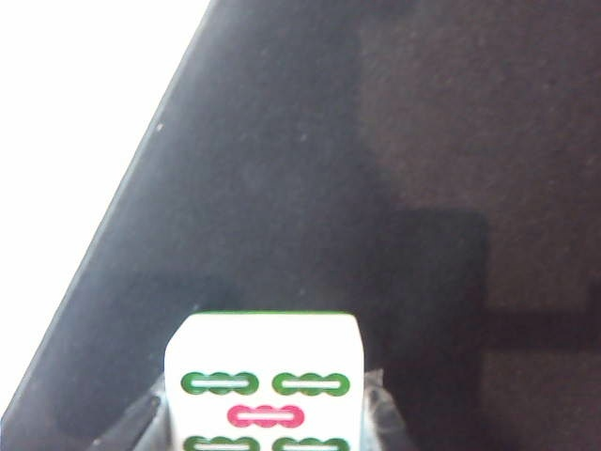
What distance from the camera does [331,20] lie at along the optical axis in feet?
0.326

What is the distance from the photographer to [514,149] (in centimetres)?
10.3

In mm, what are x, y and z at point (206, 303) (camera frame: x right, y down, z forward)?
(-27, 20, 112)

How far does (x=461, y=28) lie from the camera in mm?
99

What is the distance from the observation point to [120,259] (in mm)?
112

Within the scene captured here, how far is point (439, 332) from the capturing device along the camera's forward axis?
111 mm

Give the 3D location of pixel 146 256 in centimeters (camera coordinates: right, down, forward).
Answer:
(-4.2, 0.8, 11.1)

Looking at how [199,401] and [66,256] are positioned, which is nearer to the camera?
[199,401]

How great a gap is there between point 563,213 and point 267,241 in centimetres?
7.4

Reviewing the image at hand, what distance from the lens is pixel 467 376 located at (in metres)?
0.113

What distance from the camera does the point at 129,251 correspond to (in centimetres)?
11.1

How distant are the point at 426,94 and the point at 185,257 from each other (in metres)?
0.072

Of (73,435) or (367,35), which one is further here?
(73,435)

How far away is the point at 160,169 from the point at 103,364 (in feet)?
0.183

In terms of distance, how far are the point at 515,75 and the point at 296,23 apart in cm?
5.3

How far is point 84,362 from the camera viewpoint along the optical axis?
0.117 metres

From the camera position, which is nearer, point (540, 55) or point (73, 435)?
point (540, 55)
